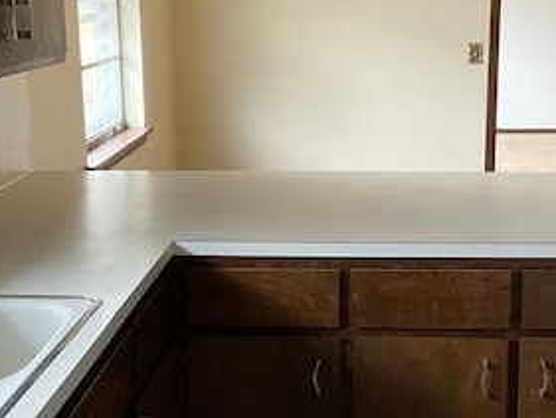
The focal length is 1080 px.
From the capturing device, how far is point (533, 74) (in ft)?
33.1

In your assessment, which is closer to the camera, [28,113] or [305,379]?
[305,379]

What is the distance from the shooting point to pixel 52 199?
278 cm

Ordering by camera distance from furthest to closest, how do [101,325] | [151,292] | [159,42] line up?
[159,42] > [151,292] > [101,325]

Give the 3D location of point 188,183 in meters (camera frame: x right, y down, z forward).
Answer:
(-0.24, -0.07, 2.96)

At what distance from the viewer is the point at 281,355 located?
7.91ft

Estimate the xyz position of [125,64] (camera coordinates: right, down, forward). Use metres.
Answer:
(-0.67, -0.64, 4.80)

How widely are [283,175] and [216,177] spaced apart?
19 cm

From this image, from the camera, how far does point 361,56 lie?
5.54 m

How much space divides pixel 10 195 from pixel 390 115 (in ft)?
9.98

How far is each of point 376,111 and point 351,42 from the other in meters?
0.38

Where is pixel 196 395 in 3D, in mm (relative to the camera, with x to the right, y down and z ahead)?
(-184, 423, 2454)

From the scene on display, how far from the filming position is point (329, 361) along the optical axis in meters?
2.41

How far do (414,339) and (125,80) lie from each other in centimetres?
277

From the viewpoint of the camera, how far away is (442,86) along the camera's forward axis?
217 inches

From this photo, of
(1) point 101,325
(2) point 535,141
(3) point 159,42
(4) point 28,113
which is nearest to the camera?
(1) point 101,325

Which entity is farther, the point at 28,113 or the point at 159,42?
the point at 159,42

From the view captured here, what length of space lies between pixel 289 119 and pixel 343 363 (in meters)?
3.35

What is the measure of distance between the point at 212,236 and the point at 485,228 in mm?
608

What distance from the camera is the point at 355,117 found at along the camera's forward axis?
5612 millimetres

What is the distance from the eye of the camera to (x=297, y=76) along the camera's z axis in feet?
18.3

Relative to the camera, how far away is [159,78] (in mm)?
5208

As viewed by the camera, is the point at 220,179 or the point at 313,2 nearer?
the point at 220,179
